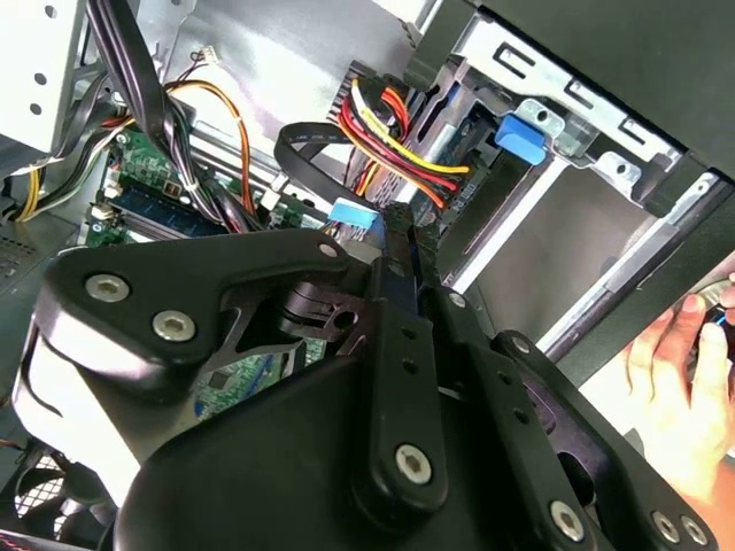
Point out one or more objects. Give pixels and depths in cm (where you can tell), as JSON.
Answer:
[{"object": "light blue plug", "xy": [354, 214], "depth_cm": 15.1}, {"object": "black flat disk wire", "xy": [308, 138]}]

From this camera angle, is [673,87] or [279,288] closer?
[279,288]

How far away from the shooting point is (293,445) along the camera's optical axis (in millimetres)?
66

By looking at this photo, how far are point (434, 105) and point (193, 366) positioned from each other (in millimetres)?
164

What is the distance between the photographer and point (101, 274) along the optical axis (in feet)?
0.236

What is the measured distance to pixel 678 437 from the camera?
39.8cm

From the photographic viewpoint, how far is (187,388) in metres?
0.070

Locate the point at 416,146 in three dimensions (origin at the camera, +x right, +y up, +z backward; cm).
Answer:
(2.1, 5.3, -19.0)

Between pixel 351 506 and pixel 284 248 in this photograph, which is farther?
pixel 284 248

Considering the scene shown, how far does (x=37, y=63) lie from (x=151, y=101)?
0.049 m

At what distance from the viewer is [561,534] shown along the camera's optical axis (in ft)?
0.201

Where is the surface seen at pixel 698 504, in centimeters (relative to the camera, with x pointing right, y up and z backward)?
(32.1, -22.3, -43.4)

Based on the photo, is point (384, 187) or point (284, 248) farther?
point (384, 187)

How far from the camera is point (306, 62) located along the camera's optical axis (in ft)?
0.919

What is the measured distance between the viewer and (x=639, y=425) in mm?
428

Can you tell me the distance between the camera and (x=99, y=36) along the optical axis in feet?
0.545

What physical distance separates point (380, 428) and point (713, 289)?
0.416 meters

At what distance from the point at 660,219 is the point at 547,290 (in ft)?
0.255
